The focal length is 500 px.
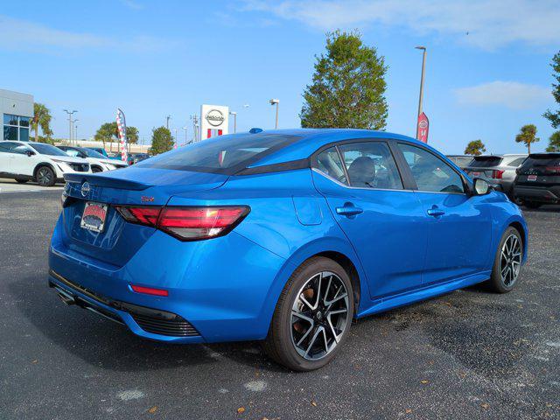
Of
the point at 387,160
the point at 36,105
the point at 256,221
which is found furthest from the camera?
the point at 36,105

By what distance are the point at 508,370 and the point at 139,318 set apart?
7.51 ft

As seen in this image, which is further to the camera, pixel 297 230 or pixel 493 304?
pixel 493 304

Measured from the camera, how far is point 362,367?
10.4ft

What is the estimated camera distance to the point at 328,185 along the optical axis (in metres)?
3.20

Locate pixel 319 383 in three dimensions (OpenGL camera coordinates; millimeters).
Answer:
(233, -1017, -2934)

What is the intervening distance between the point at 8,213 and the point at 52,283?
296 inches

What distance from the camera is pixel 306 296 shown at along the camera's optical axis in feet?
10.1

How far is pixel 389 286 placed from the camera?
3.59 m

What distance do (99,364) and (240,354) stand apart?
89 centimetres

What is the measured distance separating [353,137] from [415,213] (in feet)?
2.39

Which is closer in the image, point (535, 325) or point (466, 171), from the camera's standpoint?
point (535, 325)

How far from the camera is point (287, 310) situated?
2877 mm

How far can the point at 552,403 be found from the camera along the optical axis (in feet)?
8.96

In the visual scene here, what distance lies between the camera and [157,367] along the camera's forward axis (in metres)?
3.10

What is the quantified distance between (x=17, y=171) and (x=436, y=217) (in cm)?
1643

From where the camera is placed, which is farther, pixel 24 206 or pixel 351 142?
pixel 24 206

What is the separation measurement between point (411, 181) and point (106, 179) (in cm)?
226

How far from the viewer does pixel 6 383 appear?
2.82m

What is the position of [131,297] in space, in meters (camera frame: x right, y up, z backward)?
(-0.78, -0.46, -2.64)

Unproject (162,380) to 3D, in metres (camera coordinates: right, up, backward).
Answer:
(-0.69, -1.00, -2.94)

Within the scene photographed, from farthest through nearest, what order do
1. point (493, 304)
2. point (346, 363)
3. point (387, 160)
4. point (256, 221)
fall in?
point (493, 304) → point (387, 160) → point (346, 363) → point (256, 221)

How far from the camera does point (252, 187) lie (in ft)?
9.31
